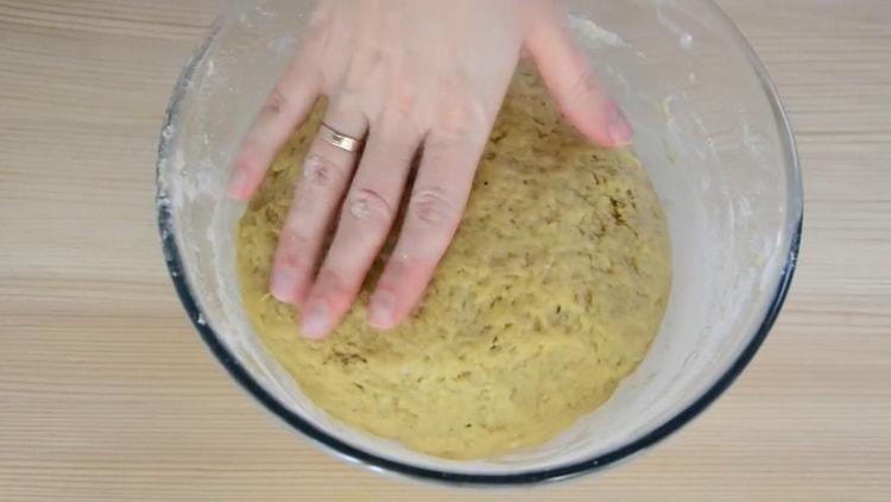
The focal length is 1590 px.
Determine the physical width of the kneaded dough near (490, 294). Round it.
Roughly 0.15 m
